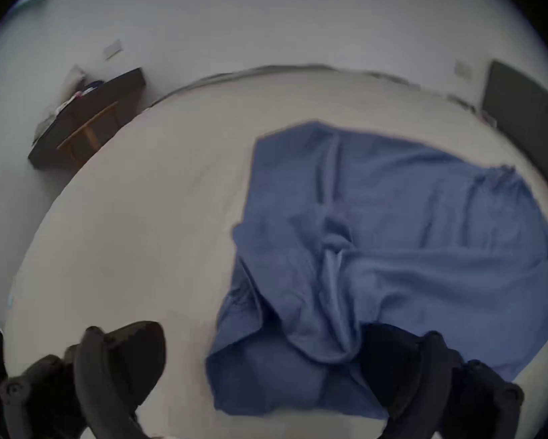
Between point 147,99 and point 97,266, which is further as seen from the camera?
point 147,99

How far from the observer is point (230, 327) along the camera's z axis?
103 mm

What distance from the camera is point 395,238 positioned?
0.457 ft

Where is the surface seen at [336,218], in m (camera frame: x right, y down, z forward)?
(0.050, -0.002, 0.149)

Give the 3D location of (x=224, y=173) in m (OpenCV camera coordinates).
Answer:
(-0.055, -0.052, 0.207)

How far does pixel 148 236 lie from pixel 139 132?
0.374 meters

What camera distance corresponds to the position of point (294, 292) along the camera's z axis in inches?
4.55

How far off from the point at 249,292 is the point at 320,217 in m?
0.081

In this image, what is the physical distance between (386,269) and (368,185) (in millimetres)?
95

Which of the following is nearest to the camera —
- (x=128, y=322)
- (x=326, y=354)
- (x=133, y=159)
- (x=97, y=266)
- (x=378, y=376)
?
(x=378, y=376)

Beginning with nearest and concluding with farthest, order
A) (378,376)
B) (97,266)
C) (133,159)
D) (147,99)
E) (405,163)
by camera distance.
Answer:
(378,376) → (97,266) → (405,163) → (133,159) → (147,99)

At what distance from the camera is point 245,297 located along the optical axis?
0.391ft

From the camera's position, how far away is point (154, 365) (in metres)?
0.058

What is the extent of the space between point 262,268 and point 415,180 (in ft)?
0.670

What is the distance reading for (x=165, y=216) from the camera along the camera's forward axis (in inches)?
6.90

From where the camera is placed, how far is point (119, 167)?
0.268 m

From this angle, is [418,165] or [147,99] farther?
[147,99]

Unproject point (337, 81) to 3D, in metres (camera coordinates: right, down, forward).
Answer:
(0.204, -0.443, 0.490)

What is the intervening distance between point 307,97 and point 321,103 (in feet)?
0.161

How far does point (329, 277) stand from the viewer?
12.0cm

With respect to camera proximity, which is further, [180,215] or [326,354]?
[180,215]

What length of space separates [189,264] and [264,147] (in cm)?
16.6

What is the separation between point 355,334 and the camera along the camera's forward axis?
0.281 feet
